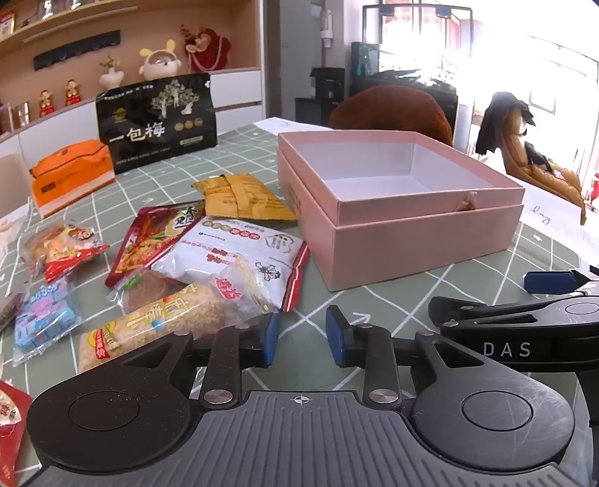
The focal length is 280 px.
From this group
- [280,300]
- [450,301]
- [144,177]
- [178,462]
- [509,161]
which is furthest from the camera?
[509,161]

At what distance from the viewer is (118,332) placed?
0.13 metres

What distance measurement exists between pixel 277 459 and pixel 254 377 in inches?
4.14

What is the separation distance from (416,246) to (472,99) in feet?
7.68

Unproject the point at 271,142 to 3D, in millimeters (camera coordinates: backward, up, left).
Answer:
(-530, 208, 57)

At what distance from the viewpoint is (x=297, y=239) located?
24.1 centimetres

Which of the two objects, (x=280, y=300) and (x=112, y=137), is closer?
(x=280, y=300)

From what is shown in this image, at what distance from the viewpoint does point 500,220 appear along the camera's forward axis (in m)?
0.21

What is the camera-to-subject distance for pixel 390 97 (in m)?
0.96

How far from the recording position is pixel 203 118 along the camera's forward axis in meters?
0.50

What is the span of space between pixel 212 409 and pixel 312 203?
16.4cm

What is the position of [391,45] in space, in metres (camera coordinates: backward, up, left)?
(-2.215, 2.062, -0.936)

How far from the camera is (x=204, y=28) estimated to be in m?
1.19

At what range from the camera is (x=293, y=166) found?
0.844 ft

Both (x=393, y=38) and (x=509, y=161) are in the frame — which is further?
(x=393, y=38)

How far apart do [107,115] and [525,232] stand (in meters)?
0.69

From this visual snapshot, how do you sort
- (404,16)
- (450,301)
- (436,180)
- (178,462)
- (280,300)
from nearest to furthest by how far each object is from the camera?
1. (178,462)
2. (450,301)
3. (280,300)
4. (436,180)
5. (404,16)

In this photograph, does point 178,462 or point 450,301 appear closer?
point 178,462

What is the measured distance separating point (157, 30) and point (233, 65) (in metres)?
0.54

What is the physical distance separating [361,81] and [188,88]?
2052 millimetres

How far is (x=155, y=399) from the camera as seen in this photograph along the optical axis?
54mm

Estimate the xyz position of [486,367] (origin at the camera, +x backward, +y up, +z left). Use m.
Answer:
(-0.061, -0.034, -0.053)

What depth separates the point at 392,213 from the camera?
168 mm
